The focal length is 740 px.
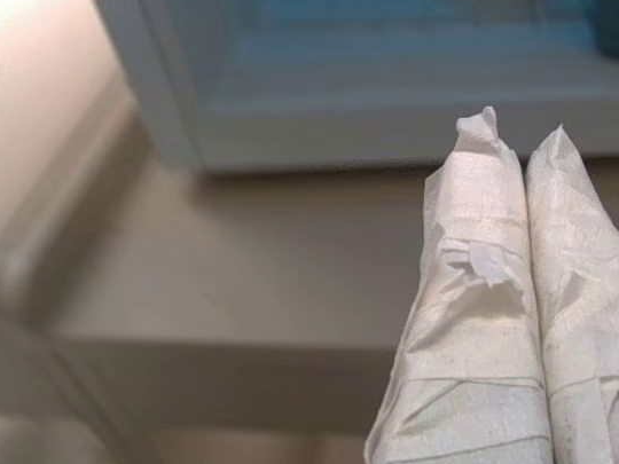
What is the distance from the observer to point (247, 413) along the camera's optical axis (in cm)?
40.7

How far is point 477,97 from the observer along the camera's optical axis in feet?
1.175

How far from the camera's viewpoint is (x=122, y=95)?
1.518 feet

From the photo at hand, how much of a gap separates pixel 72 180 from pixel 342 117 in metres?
0.143

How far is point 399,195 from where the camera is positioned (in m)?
0.390

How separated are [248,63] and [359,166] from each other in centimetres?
8.0

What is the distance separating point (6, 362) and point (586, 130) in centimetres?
31.8

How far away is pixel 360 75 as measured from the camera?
1.264 ft

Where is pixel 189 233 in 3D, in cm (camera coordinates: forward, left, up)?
(40.3, 6.0, 0.0)

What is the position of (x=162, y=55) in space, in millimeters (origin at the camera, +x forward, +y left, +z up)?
(367, 67, 83)

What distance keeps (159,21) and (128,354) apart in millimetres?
157

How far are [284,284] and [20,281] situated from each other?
0.118m

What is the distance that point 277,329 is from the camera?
35.0 cm

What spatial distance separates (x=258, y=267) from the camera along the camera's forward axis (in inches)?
14.90

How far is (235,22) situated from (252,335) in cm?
17.6

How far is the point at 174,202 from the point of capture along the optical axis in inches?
16.64

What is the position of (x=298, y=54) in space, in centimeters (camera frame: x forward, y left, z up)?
(40.6, 0.5, 9.5)

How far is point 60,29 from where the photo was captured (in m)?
0.592
